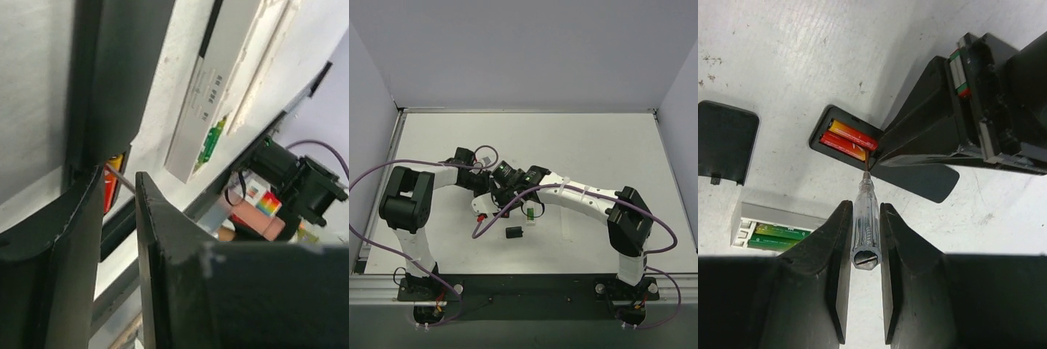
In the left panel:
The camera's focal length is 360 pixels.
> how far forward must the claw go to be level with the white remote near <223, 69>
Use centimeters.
~6.4 cm
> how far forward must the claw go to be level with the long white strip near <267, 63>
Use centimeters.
~17.1 cm
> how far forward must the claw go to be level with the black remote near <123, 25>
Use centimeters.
~1.2 cm
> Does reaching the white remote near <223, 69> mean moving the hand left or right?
right
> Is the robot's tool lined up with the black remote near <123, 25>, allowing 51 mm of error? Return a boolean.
false
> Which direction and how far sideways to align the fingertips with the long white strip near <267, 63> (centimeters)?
12.4 cm right
